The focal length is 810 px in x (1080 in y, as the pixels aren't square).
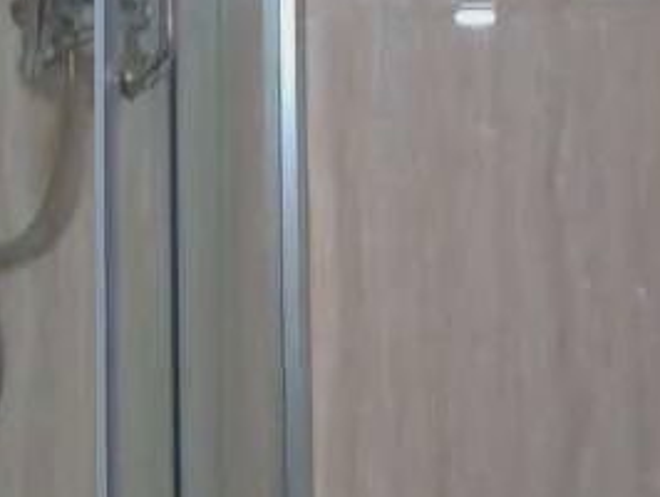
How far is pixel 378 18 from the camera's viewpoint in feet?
3.858

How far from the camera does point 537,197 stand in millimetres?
1073

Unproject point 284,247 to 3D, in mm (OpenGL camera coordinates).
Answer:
(-57, -1, -1110)

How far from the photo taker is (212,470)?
886 mm

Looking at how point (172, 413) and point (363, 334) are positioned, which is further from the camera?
point (363, 334)

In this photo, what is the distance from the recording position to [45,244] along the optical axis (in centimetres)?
119.1

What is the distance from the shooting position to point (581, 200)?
1055mm

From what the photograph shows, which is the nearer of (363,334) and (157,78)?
(157,78)

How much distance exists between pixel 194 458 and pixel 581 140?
597 millimetres

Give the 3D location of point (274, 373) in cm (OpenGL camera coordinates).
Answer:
(-7.1, -12.7, -109.5)

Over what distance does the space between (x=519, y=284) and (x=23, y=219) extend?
0.677 metres

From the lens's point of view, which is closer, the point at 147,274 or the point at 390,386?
the point at 147,274

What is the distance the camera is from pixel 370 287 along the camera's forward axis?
1125mm

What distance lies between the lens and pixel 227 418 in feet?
3.103

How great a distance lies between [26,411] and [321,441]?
15.71 inches

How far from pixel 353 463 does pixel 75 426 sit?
0.377 meters

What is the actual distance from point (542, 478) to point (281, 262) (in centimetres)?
41.1

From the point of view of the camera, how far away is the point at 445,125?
1.125m

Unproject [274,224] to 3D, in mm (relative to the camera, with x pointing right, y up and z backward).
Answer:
(-69, 21, -1102)

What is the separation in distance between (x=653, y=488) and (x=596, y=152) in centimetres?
35.1

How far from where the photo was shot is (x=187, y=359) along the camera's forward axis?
782 mm
